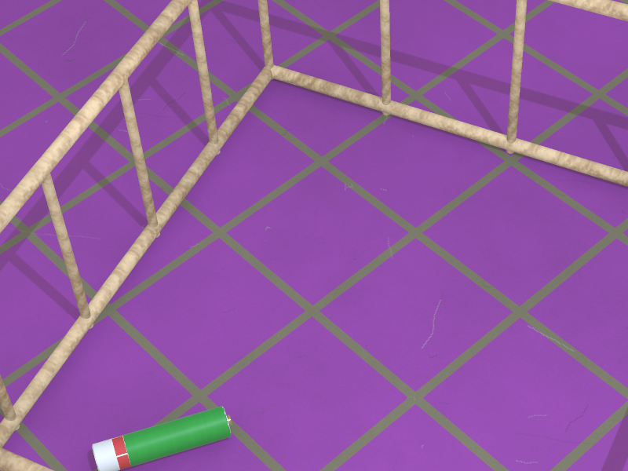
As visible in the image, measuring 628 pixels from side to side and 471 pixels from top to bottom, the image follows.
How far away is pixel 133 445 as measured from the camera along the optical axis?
0.449 metres

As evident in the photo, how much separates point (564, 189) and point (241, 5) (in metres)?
0.169

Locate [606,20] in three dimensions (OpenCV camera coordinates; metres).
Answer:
(0.122, -0.089, 0.584)

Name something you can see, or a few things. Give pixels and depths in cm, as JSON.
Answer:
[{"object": "battery", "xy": [162, 439], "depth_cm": 45.0}]

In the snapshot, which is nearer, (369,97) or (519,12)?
(519,12)

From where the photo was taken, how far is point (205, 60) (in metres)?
0.509

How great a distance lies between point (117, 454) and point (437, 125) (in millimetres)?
184

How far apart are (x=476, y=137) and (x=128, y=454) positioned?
18.6 centimetres

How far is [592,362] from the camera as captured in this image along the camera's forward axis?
47.3 cm

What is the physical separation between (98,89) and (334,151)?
0.121 m

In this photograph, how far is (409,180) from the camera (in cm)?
53.1

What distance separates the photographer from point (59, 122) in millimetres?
562

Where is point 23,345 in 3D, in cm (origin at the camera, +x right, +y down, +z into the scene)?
(-10.1, 3.8, 49.0)

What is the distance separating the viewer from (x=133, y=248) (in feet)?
1.668

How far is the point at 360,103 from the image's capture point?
555mm

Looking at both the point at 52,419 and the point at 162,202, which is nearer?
the point at 52,419

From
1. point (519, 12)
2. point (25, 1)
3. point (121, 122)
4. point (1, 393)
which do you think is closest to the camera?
point (1, 393)

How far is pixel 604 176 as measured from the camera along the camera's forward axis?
52.1 centimetres
